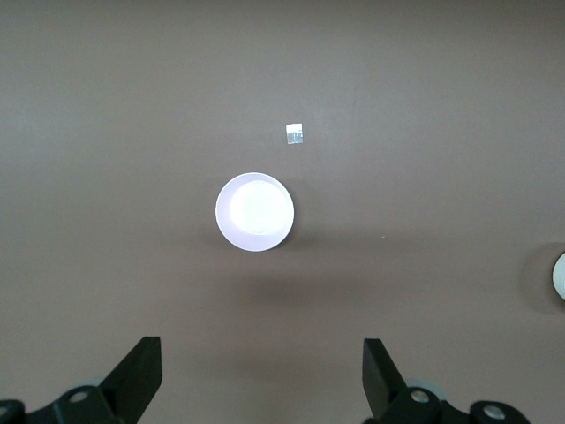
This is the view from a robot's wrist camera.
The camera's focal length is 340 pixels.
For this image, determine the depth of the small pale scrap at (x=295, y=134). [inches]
21.1 inches
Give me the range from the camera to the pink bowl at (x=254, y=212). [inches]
22.0 inches
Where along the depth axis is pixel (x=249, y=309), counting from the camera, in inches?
23.0 inches
